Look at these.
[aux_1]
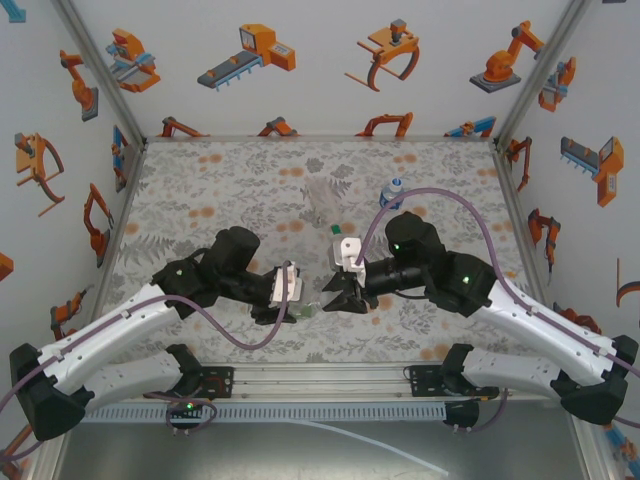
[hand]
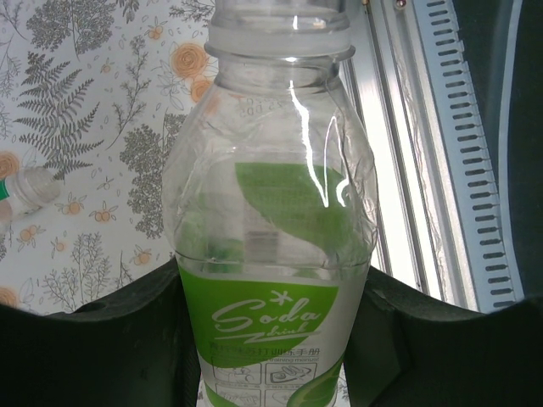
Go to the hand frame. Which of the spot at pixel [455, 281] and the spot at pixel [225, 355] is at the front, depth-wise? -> the spot at pixel [225, 355]
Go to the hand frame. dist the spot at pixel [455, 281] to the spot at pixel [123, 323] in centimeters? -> 31.5 cm
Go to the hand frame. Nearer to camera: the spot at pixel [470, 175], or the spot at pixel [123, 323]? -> the spot at pixel [123, 323]
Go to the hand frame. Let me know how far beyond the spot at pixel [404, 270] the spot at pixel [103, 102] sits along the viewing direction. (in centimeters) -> 5.2 cm
